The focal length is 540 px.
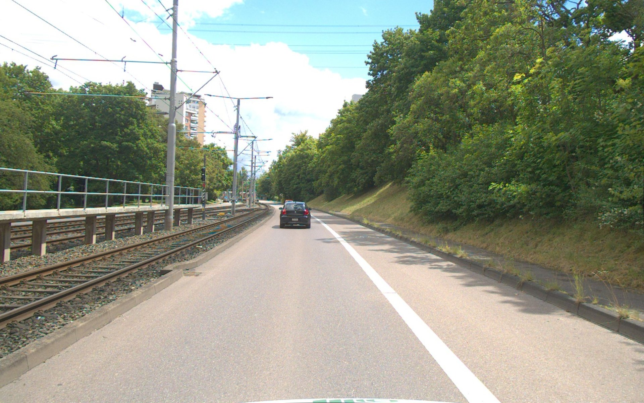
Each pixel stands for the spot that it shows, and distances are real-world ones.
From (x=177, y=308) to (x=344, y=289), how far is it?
3.12 m

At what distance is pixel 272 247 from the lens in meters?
17.7

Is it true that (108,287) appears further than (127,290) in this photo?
Yes

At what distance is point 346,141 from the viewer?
258 ft

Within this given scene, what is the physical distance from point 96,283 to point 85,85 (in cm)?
7828

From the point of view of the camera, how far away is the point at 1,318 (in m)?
7.17

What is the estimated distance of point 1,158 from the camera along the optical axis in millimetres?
43795

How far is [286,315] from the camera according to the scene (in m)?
7.34

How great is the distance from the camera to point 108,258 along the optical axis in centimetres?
1379

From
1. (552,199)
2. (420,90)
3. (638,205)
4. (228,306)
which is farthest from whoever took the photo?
(420,90)

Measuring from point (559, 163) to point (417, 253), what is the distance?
497cm

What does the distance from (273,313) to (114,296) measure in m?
2.57

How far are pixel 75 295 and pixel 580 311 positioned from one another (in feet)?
24.9

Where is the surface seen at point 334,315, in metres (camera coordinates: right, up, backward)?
(0.11, -1.55, -7.55)

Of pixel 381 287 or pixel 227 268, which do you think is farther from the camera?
pixel 227 268

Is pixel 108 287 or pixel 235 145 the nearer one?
pixel 108 287

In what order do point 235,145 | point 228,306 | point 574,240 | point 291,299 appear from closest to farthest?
point 228,306
point 291,299
point 574,240
point 235,145

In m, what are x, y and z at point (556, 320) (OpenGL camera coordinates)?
(3.00, -1.53, -7.10)

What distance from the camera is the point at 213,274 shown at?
443 inches

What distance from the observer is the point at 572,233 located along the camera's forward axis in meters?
12.7

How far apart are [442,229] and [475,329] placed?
15.0 meters

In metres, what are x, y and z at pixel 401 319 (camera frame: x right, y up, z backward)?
(0.98, -1.53, -7.20)

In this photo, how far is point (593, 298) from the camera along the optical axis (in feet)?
25.3
